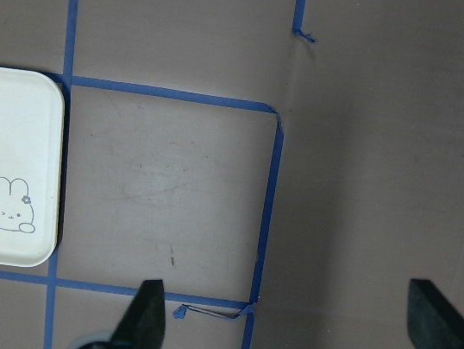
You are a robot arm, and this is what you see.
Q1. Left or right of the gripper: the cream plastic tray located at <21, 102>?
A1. Left, I think.

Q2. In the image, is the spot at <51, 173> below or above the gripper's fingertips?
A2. The spot at <51, 173> appears above the gripper's fingertips in the image.

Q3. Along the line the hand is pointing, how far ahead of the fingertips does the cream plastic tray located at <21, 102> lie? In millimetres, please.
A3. That'd be 287 millimetres.

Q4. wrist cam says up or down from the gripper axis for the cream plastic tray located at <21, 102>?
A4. I'd say up.

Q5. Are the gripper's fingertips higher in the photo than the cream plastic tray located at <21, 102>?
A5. No.

